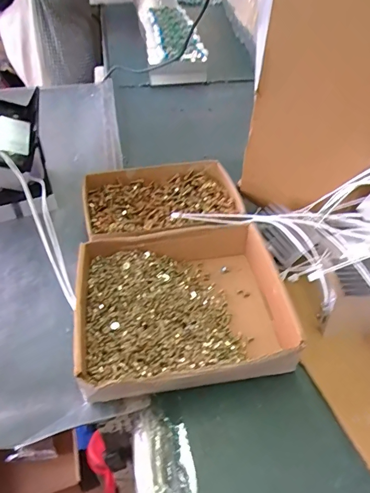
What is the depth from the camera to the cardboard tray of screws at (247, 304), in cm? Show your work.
Edge pixels: (72, 353), (298, 317)
Real size across the view ~ 24.9 cm
Size in the image = sqrt((298 - 72)**2 + (353 - 317)**2) = 229 px
Focal length ~ 390 px
Depth = focal length * real size / size in the image = 390 * 24.9 / 229 = 42.4 cm
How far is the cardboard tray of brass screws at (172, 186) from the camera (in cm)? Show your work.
Edge pixels: (83, 213), (238, 192)
Real size across the view ~ 21.9 cm
Size in the image = sqrt((238 - 83)**2 + (213 - 192)**2) = 156 px
Depth = focal length * real size / size in the image = 390 * 21.9 / 156 = 54.8 cm
